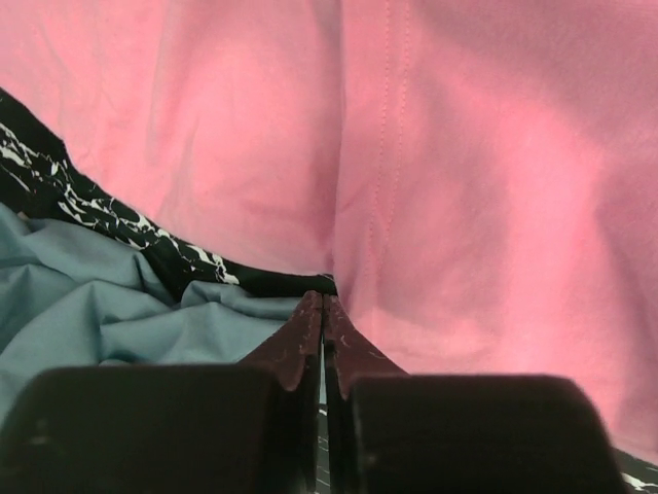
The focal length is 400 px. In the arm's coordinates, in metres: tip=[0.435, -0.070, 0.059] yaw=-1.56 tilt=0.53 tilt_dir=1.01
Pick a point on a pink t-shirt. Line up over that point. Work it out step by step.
Pink t-shirt: at (448, 154)
Going straight down, the gripper lands at: (346, 275)
Error right in the picture ≈ 0.030 m
Error up in the picture ≈ 0.052 m
Picture right, in the arm's axes = (cos(yaw), sin(yaw)) = (cos(-1.56), sin(-1.56)) = (0.011, -1.000)
Picture up, in the arm's axes = (-sin(yaw), cos(yaw)) = (1.000, 0.011)
Move = error right · picture right + error up · picture up = 0.030 · (0.011, -1.000) + 0.052 · (1.000, 0.011) = (0.052, -0.029) m
New position = tip + move = (0.435, -0.070) + (0.052, -0.029) = (0.487, -0.099) m
Distance to move = √(0.052² + (-0.029)²) = 0.060 m
Lined up before the move (within 0.02 m)? 0.060 ≥ 0.02, so no
